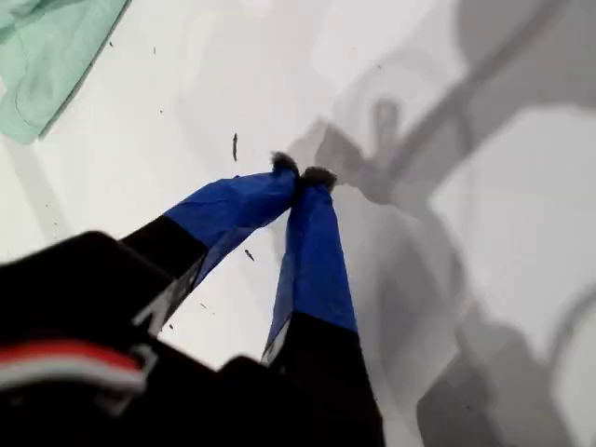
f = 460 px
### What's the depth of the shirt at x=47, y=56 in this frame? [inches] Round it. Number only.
11

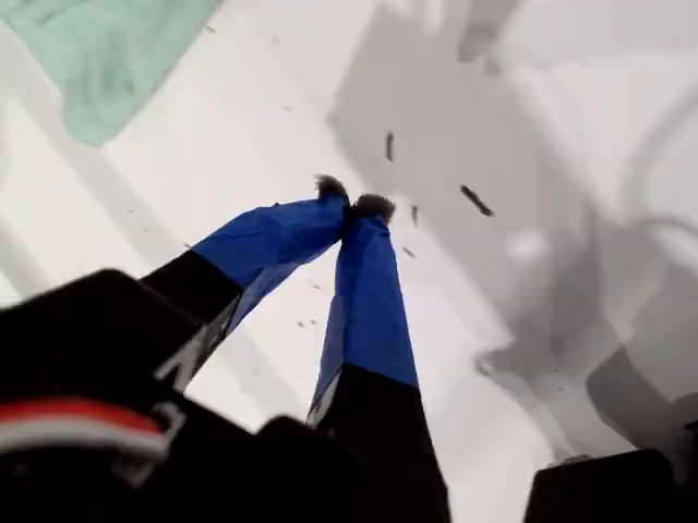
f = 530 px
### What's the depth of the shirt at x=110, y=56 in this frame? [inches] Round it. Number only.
11

